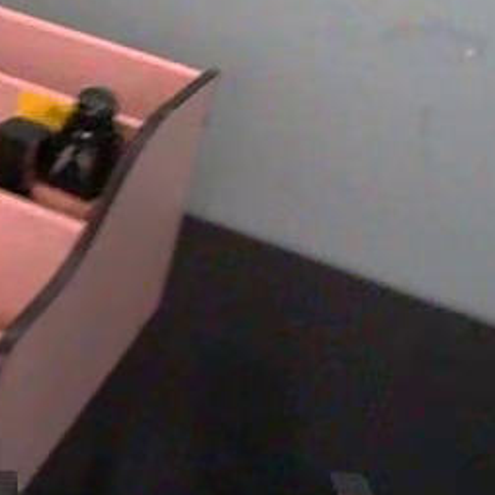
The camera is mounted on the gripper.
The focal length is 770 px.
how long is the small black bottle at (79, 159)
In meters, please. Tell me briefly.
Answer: around 0.041 metres
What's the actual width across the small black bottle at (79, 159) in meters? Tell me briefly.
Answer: Just about 0.025 metres.
